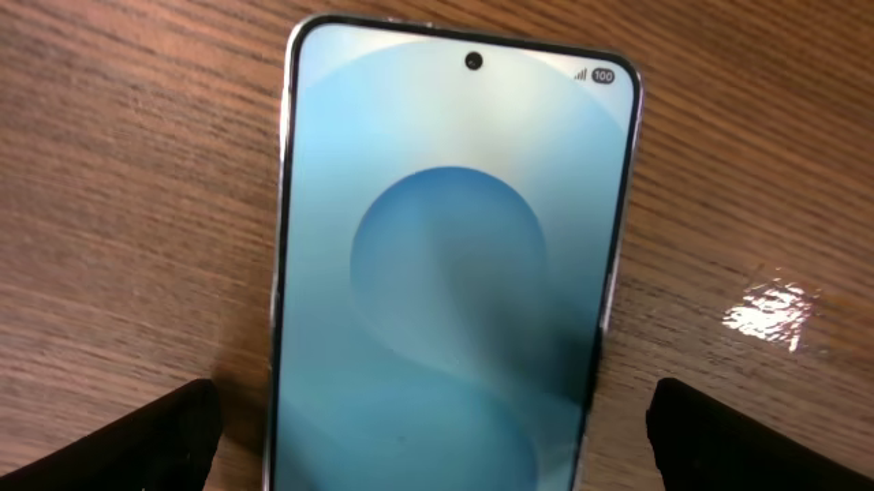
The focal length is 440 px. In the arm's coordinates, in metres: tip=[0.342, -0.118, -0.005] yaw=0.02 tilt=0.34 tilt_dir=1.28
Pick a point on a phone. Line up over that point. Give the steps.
Phone: at (459, 131)
Going straight down, the gripper lands at: (430, 388)
Error right in the picture ≈ 0.006 m
Error up in the picture ≈ 0.058 m
Picture right, in the arm's axes = (cos(yaw), sin(yaw)) = (cos(0.02), sin(0.02)) = (1.000, 0.020)
Picture up, in the arm's axes = (-sin(yaw), cos(yaw)) = (-0.020, 1.000)
Move = error right × picture right + error up × picture up = 0.006 × (1.000, 0.020) + 0.058 × (-0.020, 1.000) = (0.005, 0.058) m
Goal = tip + move = (0.342, -0.118) + (0.005, 0.058) = (0.347, -0.060) m
Distance to move = √(0.005² + 0.058²) = 0.058 m
Lined up before the move (within 0.02 m)? 0.058 ≥ 0.02, so no
